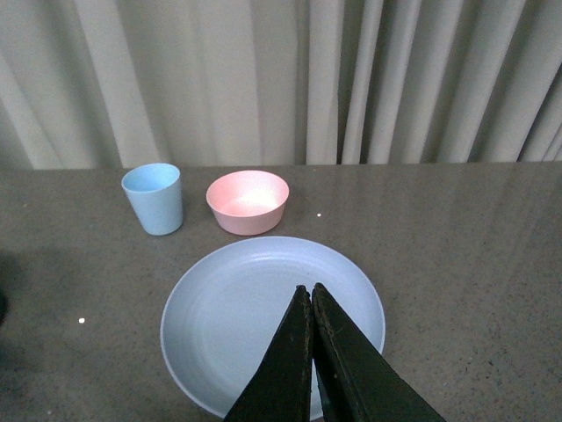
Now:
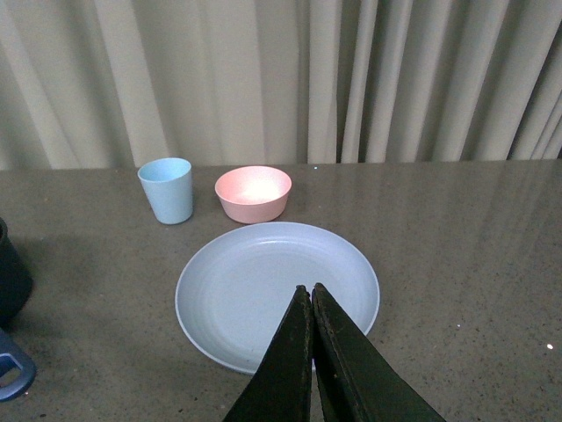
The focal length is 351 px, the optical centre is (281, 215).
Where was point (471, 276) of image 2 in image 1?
[483, 298]
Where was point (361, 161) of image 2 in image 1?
[363, 162]
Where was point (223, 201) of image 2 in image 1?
[215, 212]
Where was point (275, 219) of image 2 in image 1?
[271, 230]
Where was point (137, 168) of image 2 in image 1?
[124, 170]
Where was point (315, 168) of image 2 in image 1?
[314, 170]
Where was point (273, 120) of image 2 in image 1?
[270, 120]
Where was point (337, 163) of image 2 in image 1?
[338, 165]
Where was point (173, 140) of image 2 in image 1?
[162, 140]
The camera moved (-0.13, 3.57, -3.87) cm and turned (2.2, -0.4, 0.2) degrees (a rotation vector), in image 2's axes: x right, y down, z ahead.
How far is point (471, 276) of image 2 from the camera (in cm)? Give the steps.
Match in image 1: (483, 298)
Lens distortion: small
Without the rotation = (483, 298) rotated by (-2.2, 0.4, -0.2) degrees = (489, 312)
Disparity in y = 312 - 276 = 36 px
Pixels from centre = 312 - 215 = 97 px
Depth = (focal length * move down - pixels from centre * move ahead) / disparity = (351 * 3.57 - 97 * (-3.87)) / 36 = (1253.07 - (-375.39)) / 36 = 1628.46 / 36 = 45.2 cm
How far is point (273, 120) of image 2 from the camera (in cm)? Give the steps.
Match in image 1: (270, 120)
Lens distortion: small
Without the rotation = (270, 120) rotated by (-2.2, 0.4, -0.2) degrees = (272, 134)
Disparity in y = 134 - 120 = 14 px
Pixels from centre = 134 - 215 = -81 px
Depth = (focal length * move down - pixels from centre * move ahead) / disparity = (351 * 3.57 - (-81) * (-3.87)) / 14 = (1253.07 - 313.47) / 14 = 939.6 / 14 = 67.1 cm
